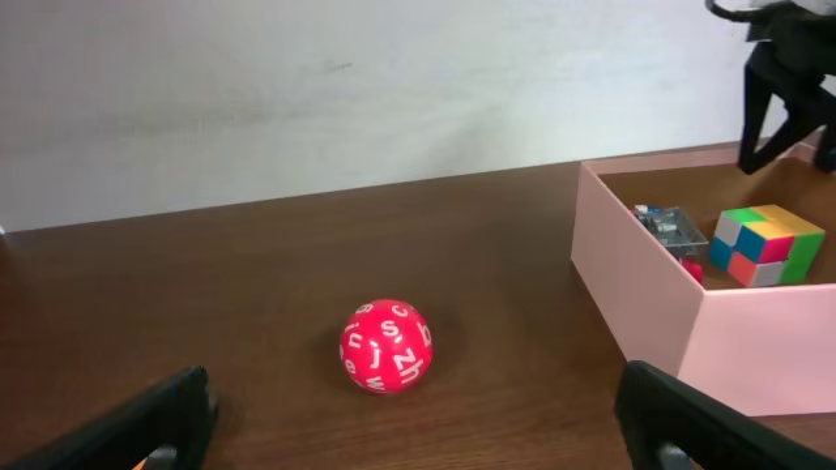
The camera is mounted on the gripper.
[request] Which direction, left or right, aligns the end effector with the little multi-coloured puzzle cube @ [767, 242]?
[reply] Right.
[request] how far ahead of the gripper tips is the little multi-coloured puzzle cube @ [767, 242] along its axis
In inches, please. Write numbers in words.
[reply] Nine inches.
